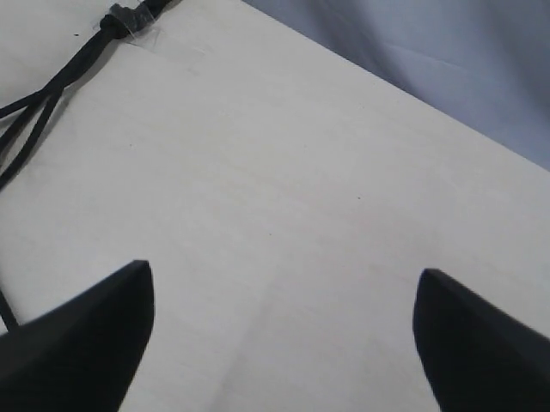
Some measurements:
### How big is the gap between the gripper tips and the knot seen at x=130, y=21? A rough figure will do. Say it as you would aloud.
thirty-five centimetres

